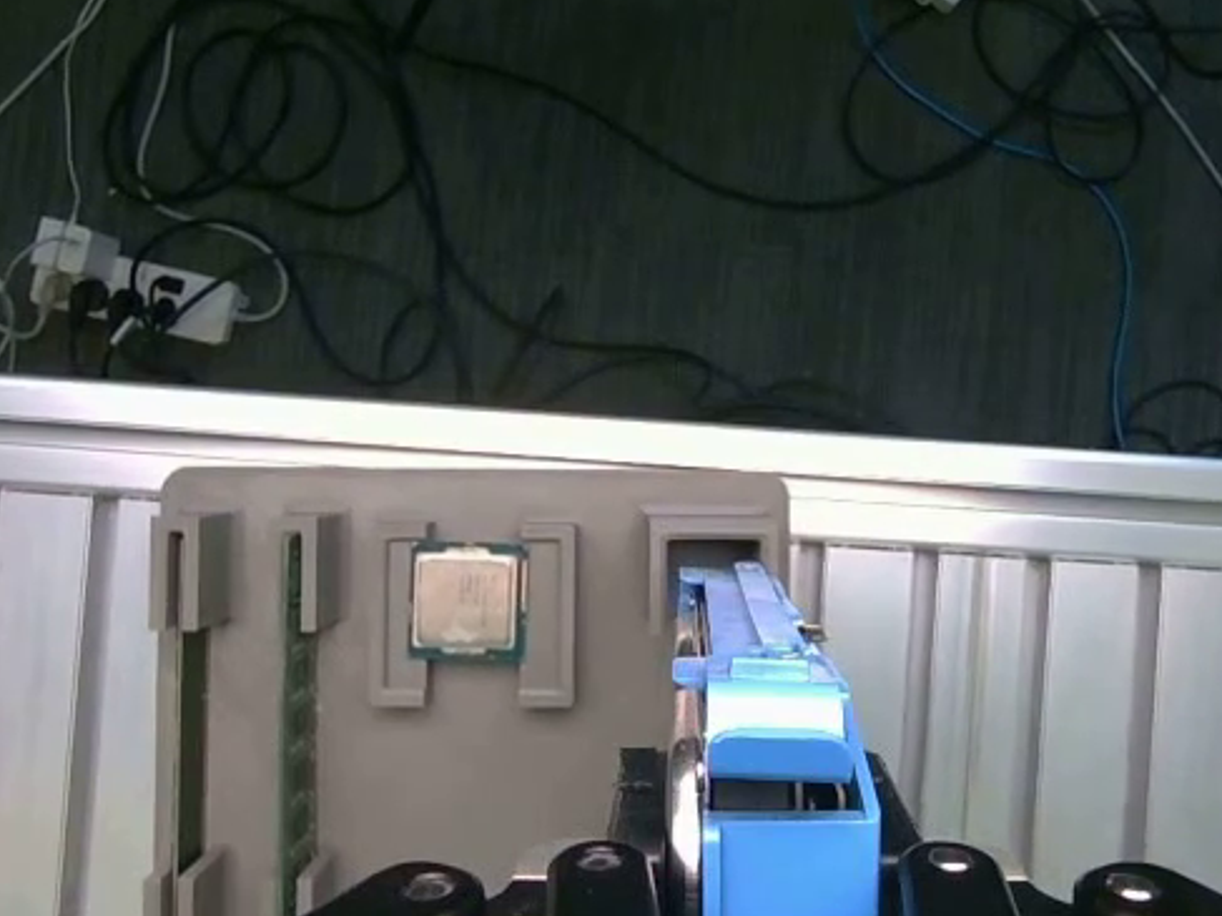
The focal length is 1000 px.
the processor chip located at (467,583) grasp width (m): 0.035
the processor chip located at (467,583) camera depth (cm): 31.1
